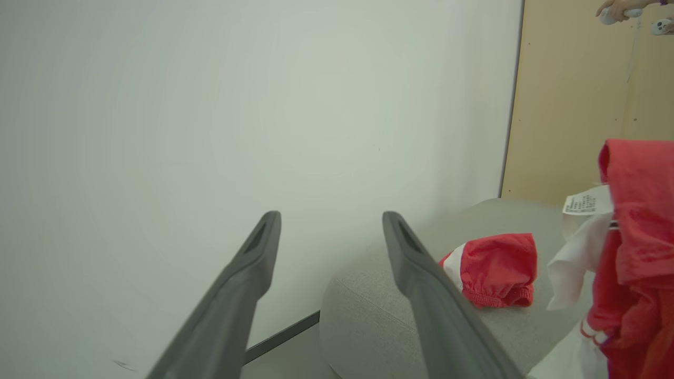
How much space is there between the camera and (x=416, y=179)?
124.0 centimetres

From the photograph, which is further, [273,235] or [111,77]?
[111,77]

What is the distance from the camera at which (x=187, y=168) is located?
63.1cm

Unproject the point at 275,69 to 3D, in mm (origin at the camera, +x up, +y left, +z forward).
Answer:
(370, 176, 715)

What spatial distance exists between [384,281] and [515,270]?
10.34 inches

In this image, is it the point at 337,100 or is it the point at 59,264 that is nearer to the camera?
the point at 59,264

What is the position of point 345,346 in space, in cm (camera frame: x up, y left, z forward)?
(-34.2, -1.9, 59.6)

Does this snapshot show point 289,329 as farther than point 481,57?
No

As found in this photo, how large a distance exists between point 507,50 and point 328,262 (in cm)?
167.8

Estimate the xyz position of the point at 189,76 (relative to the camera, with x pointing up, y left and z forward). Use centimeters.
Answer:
(29.6, 35.1, 59.3)

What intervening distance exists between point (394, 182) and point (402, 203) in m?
0.132

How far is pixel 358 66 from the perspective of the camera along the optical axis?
87.9 cm

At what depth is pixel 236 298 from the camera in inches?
2.85

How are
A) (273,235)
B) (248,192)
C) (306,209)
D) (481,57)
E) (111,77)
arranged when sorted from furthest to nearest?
(481,57) > (306,209) > (248,192) > (111,77) > (273,235)

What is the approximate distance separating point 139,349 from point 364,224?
81.9 cm

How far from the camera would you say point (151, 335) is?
2.102ft

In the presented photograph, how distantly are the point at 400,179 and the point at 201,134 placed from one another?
0.825m

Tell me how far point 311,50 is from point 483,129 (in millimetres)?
1279

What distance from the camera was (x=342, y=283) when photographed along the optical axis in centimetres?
64.3

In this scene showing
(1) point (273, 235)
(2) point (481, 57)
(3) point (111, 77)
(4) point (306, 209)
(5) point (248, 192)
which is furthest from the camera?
(2) point (481, 57)

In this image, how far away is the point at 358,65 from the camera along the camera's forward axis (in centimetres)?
88.0

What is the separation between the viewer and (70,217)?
50.8cm

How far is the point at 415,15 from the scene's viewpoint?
39.37 inches
